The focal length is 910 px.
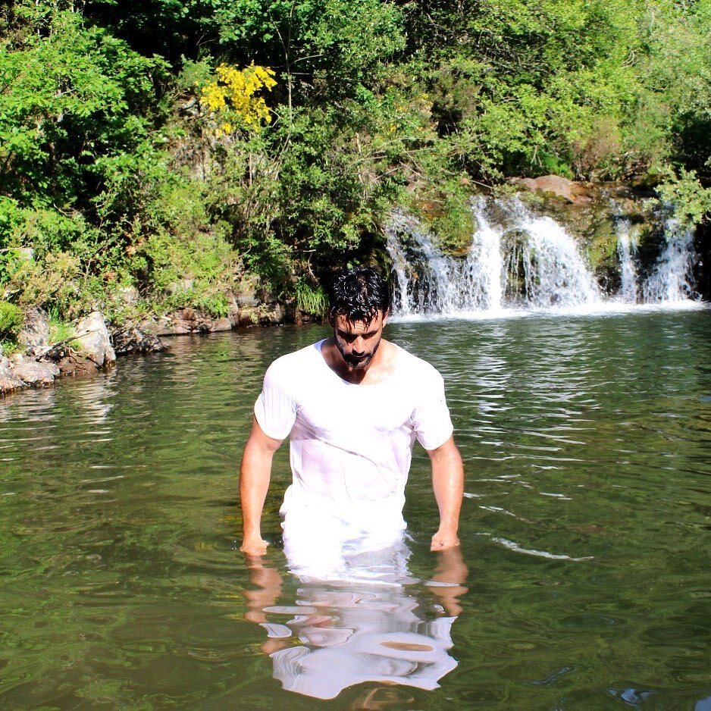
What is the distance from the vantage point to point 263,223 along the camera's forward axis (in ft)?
74.6

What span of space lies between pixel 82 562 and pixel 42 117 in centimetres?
1383

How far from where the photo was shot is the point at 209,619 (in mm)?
4324

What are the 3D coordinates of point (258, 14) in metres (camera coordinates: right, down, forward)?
(-2.47, -8.65, 22.95)

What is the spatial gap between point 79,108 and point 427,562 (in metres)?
13.7

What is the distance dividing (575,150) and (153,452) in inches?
960

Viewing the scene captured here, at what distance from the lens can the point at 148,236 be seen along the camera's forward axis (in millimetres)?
19719

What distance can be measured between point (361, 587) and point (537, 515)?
1939 millimetres

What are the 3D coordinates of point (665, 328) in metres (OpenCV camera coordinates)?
(6.10, -0.53, 17.84)

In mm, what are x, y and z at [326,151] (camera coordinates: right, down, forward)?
(-729, -5106, 22641)

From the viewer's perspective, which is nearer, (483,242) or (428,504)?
(428,504)

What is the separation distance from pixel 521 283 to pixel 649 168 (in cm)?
704

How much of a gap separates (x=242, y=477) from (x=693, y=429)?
220 inches

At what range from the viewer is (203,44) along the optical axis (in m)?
23.9

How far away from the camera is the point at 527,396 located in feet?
35.4

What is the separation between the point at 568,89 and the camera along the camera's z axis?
29141 mm

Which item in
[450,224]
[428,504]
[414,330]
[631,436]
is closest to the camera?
[428,504]

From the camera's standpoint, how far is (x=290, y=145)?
22875 millimetres

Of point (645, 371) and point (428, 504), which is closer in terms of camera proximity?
point (428, 504)

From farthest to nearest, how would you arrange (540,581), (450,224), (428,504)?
(450,224), (428,504), (540,581)

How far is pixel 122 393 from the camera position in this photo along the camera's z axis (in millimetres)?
12117

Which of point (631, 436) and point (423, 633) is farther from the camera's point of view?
point (631, 436)

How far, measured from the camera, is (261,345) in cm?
1741
